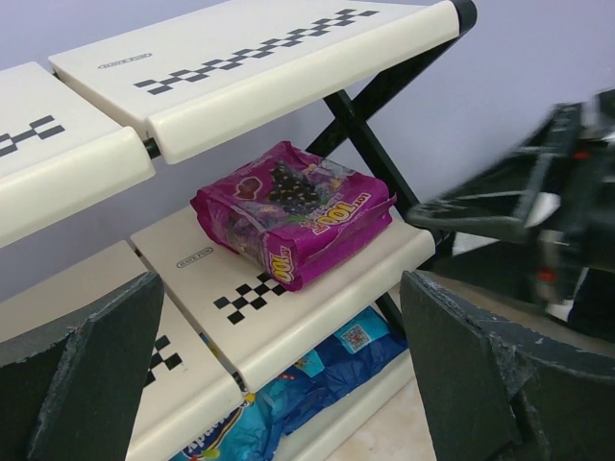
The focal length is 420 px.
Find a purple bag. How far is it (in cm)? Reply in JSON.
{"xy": [295, 211], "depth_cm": 38.8}
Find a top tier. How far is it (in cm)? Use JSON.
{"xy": [190, 53], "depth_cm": 30.8}
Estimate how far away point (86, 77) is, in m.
0.291
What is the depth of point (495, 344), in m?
0.085
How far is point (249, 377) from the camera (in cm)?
32.0
